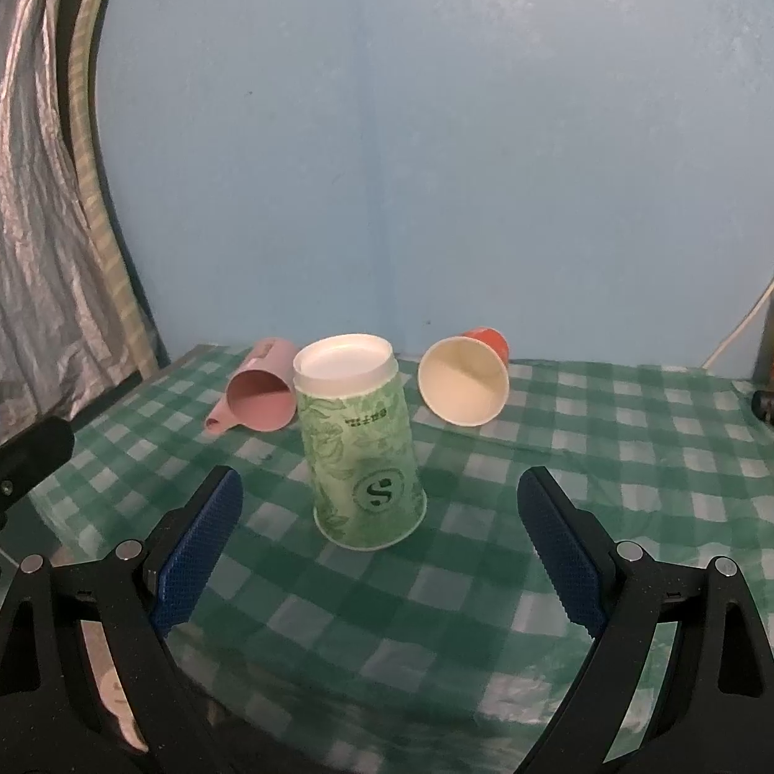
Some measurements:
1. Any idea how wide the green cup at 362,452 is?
Something like 6.7 centimetres.
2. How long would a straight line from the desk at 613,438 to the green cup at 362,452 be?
approx 25.2 centimetres
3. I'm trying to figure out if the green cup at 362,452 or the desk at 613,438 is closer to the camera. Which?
Should be the green cup.
